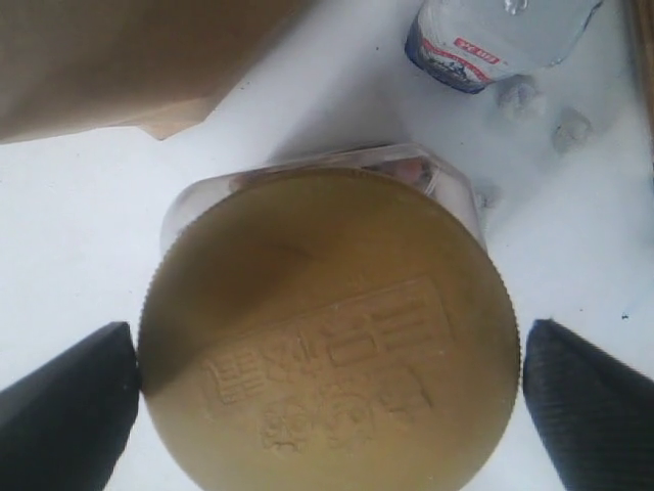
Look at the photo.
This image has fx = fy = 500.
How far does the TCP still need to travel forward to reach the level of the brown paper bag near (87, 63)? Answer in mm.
40 millimeters
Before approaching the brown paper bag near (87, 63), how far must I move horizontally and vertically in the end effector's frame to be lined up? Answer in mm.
left: 65 millimeters; up: 64 millimeters
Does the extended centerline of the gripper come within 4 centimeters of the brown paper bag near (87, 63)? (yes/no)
no
